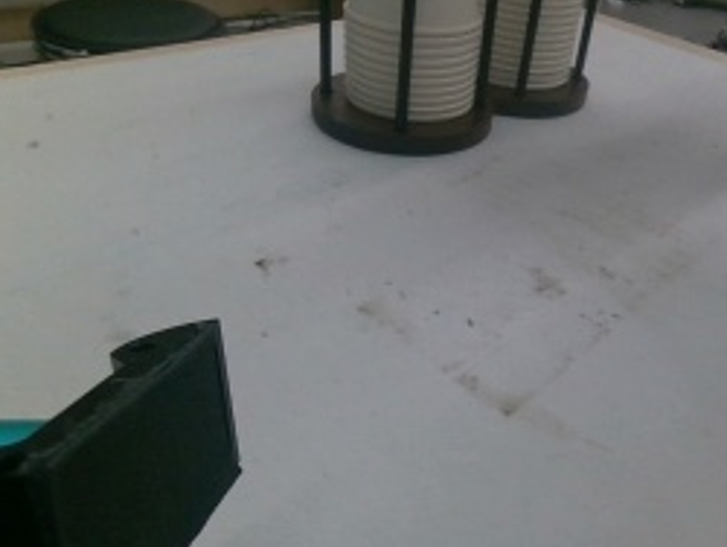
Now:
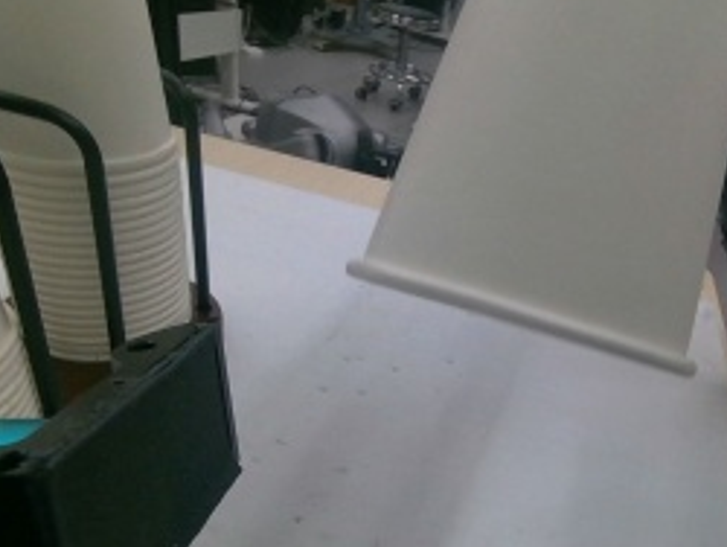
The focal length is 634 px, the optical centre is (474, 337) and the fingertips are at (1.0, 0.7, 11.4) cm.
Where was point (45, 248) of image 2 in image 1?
[505, 14]
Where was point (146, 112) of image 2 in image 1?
out of view
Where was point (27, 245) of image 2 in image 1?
[498, 9]
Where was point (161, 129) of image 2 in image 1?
out of view
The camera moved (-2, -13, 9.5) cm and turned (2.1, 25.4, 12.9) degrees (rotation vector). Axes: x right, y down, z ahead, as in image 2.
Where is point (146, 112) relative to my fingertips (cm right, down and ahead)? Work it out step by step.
Same point in image 1: out of view, so can't triangulate
Depth: about 25.6 cm
Right of the camera: about -13.4 cm
Down from the camera: about -9.2 cm
Offset = (right, down, depth) - fingertips = (-13.4, -9.2, 25.6) - (1.0, 0.7, 11.4) = (-14.4, -9.9, 14.2) cm
Is that point where the fingertips would close? no
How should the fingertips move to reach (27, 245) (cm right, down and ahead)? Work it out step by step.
Same point in image 1: (498, 9)
Lens distortion: small
With the camera's turn undone = (498, 9) rotated by (-2.1, -25.4, -12.9) degrees = (124, 40)
Disparity in y = 40 - 245 = -205 px
Pixels from centre = 40 - 337 = -297 px
Depth = (focal length * move down - pixels from centre * move ahead) / disparity = (634 * (-13) - (-297) * 9.5) / (-205) = (-8242 - (-2821.5)) / (-205) = -5420.5 / (-205) = 26.4 cm
Right of the camera: about -18.8 cm
Down from the camera: about -3.9 cm
Offset = (right, down, depth) - fingertips = (-18.8, -3.9, 26.4) - (1.0, 0.7, 11.4) = (-19.8, -4.6, 15.0) cm
Is that point where the fingertips would close? no
